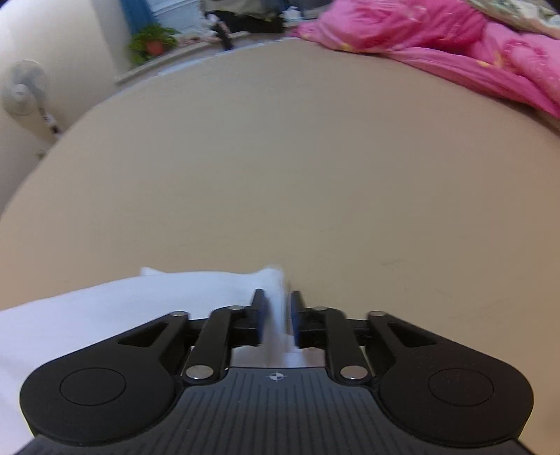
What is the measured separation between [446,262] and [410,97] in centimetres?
37.6

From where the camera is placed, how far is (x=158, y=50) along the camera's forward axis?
1.57 metres

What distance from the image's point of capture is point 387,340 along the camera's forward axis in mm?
72

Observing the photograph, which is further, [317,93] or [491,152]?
[317,93]

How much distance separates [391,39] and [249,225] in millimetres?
747

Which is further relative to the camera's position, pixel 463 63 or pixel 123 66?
pixel 123 66

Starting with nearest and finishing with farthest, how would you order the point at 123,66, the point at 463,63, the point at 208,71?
the point at 463,63 < the point at 208,71 < the point at 123,66

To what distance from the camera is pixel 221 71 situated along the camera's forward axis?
0.74m

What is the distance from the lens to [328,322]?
8.9 cm

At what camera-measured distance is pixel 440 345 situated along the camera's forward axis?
0.06 meters

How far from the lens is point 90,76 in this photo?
4.272 ft

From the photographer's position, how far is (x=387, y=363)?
0.06 metres

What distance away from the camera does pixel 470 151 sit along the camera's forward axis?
0.28 meters

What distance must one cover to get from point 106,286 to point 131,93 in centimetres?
113.8

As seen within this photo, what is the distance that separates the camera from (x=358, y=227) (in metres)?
0.22

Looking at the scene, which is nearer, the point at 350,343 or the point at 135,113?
the point at 350,343

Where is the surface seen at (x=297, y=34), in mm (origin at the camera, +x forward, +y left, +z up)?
(1072, -91, 1044)

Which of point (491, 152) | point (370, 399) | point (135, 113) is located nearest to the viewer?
point (370, 399)

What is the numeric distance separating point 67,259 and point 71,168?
380mm

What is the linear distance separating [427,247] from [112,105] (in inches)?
48.90

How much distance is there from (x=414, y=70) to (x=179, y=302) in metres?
0.75

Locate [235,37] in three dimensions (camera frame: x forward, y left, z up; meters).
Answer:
(1.411, 0.307, 1.354)

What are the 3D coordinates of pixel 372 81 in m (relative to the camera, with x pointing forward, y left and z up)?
(0.482, -0.206, 0.339)
